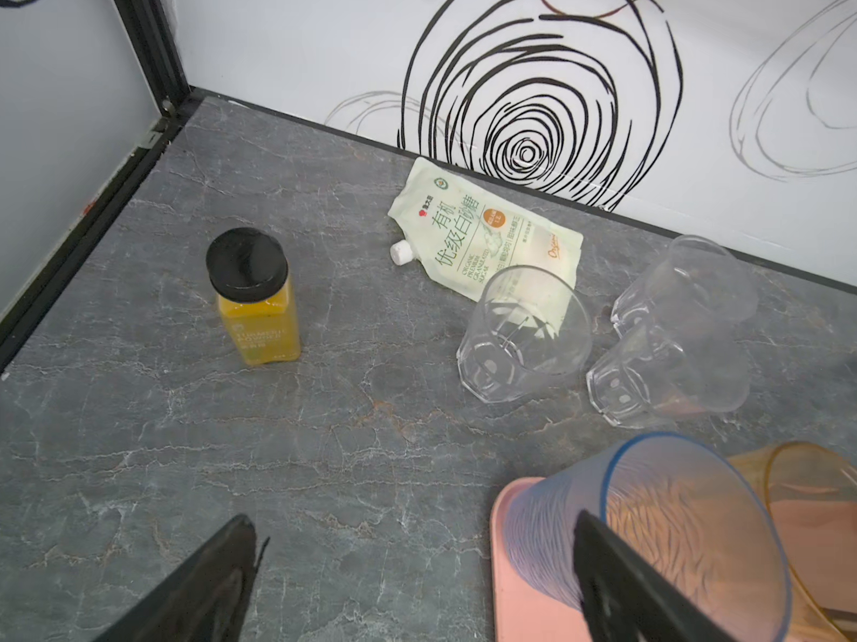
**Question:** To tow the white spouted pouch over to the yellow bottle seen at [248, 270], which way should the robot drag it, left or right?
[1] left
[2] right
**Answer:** 1

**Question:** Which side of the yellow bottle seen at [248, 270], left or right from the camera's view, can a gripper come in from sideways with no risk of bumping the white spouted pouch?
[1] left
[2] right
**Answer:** 1

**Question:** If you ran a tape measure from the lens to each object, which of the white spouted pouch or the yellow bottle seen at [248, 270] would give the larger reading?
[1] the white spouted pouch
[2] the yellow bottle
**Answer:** 1

